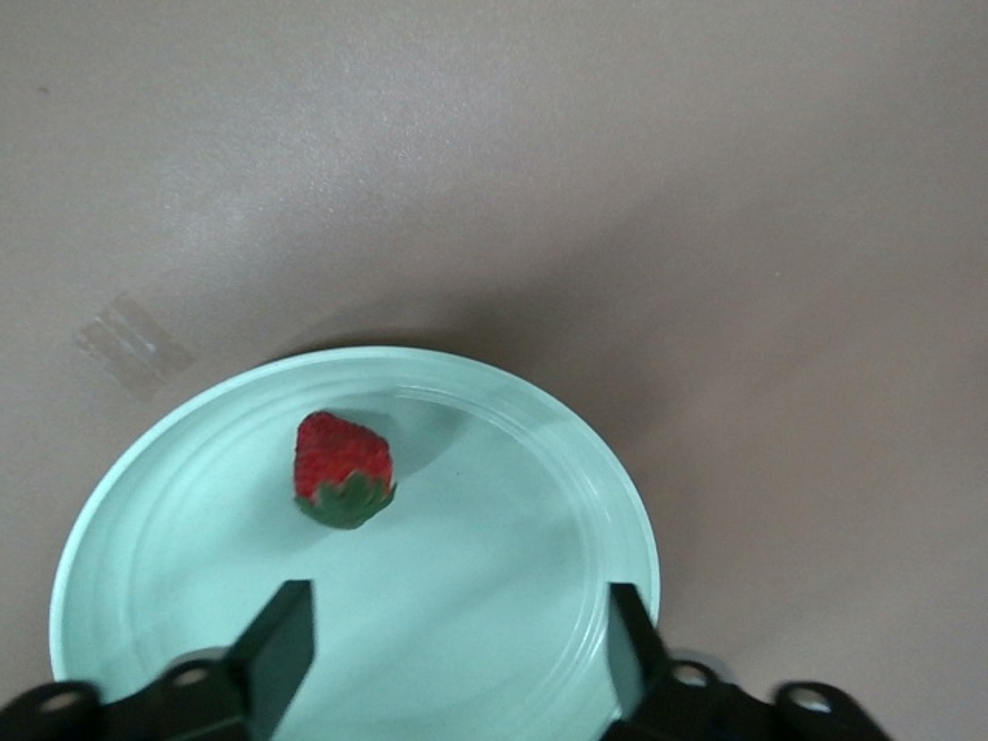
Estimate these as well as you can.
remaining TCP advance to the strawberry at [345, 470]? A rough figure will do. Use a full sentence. The approach depth from the fingertips to the strawberry at [345, 470] is about 0.02 m.
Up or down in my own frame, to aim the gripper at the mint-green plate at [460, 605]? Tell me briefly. Move down.
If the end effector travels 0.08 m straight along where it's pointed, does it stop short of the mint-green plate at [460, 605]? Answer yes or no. no
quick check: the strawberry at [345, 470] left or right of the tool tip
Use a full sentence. To center on the strawberry at [345, 470], the arm must translate left.
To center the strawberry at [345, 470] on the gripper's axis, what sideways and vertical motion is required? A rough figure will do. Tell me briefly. Move 0.04 m to the left and 0.03 m up.
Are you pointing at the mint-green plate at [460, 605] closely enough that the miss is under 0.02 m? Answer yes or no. no
